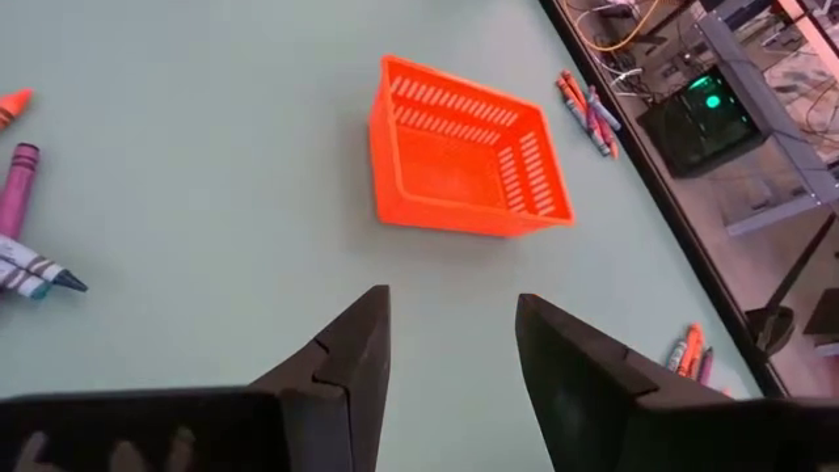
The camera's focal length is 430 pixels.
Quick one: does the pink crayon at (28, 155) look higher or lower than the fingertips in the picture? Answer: higher
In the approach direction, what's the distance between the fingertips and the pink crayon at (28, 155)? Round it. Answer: 11 cm
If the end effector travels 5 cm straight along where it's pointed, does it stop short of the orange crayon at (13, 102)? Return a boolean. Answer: true
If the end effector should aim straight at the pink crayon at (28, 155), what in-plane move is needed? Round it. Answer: 20 cm to the left and 2 cm up
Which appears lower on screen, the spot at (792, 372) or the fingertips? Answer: the spot at (792, 372)
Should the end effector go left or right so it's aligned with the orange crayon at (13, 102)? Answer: left
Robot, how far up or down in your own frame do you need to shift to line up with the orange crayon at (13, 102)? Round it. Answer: 4 cm up
